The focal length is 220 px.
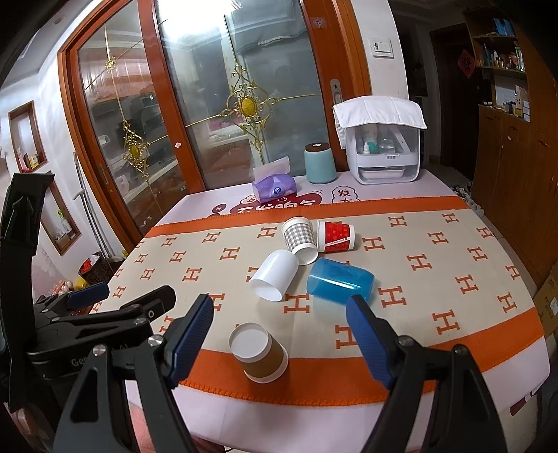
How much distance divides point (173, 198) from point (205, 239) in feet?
2.714

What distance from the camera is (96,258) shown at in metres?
1.098

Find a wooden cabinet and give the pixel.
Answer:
[515, 167]

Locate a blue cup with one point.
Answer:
[340,279]

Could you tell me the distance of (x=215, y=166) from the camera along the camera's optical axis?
91.4 centimetres

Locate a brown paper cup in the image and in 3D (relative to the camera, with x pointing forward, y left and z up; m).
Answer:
(259,353), at (0.227, 0.023, -0.135)

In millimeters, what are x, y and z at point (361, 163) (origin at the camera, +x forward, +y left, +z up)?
(622, -263, 246)

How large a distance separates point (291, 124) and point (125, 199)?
1.164 meters

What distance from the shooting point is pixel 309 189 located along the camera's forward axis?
0.737m

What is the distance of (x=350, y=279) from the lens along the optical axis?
1.057 ft

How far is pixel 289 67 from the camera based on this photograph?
61.5 centimetres

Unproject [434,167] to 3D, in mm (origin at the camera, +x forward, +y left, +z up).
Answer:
(2471, -2333, 1092)

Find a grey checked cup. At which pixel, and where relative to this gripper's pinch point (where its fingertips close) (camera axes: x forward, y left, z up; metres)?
[299,238], offset (0.297, -0.039, 0.040)

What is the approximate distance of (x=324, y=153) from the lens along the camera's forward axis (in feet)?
2.236

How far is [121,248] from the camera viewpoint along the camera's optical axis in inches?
50.58

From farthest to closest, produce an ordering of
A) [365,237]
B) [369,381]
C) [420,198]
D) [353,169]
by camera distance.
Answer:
[353,169]
[420,198]
[365,237]
[369,381]

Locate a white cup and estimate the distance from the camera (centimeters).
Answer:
[275,275], 36.8 centimeters

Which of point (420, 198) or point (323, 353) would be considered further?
point (420, 198)

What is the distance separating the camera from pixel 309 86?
65.7 centimetres

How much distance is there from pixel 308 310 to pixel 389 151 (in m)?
0.570

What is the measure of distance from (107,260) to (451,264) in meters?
1.924

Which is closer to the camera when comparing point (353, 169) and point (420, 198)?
point (420, 198)

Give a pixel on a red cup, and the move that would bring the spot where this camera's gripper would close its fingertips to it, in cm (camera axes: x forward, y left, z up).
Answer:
(335, 236), offset (29.2, -11.2, 4.4)
